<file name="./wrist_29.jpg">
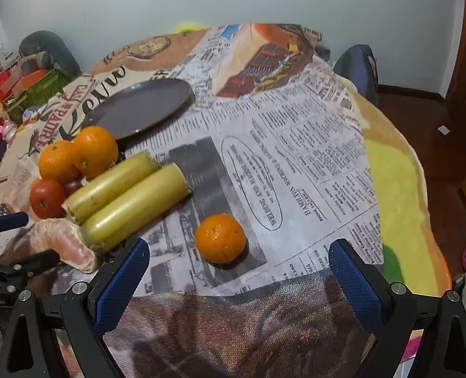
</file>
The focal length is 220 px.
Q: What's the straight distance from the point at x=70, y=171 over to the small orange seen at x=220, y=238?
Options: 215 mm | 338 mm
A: 215 mm
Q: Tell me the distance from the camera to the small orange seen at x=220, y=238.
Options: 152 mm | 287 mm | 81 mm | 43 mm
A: 152 mm
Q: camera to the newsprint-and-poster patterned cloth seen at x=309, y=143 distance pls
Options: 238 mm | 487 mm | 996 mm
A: 238 mm
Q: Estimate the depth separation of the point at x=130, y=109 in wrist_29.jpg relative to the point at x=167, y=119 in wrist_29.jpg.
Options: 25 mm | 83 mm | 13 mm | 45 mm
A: 45 mm
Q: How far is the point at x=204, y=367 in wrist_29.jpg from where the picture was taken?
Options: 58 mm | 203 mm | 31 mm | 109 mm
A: 109 mm
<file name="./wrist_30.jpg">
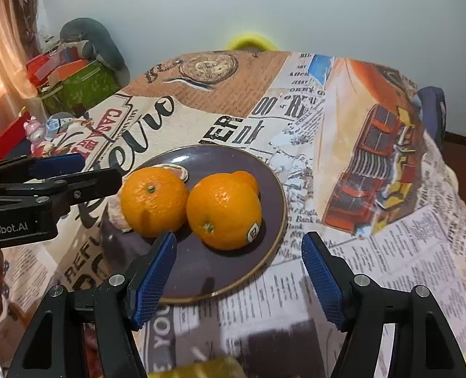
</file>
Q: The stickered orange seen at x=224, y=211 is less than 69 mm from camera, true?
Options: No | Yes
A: No
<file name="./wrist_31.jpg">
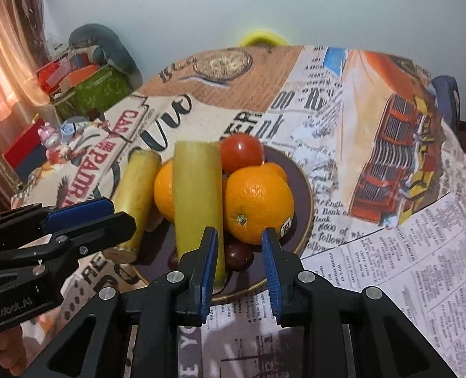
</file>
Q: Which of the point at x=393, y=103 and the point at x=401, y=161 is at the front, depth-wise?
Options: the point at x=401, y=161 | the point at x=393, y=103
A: the point at x=401, y=161
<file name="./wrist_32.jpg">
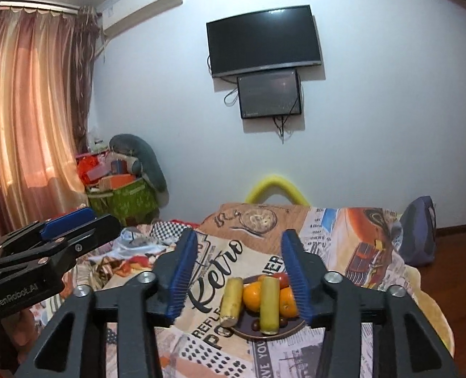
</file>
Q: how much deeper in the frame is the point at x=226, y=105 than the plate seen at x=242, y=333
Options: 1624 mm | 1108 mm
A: 1108 mm
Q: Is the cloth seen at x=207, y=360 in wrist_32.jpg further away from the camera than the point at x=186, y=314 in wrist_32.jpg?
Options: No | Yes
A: No
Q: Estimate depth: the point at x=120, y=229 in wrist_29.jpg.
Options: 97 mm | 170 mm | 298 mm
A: 170 mm
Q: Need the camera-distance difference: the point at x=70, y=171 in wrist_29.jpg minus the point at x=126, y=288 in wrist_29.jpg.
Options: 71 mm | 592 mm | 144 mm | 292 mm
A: 144 mm
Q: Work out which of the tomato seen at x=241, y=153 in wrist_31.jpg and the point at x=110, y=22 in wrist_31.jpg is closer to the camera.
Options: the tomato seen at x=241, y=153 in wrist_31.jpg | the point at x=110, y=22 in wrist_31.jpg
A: the tomato seen at x=241, y=153 in wrist_31.jpg
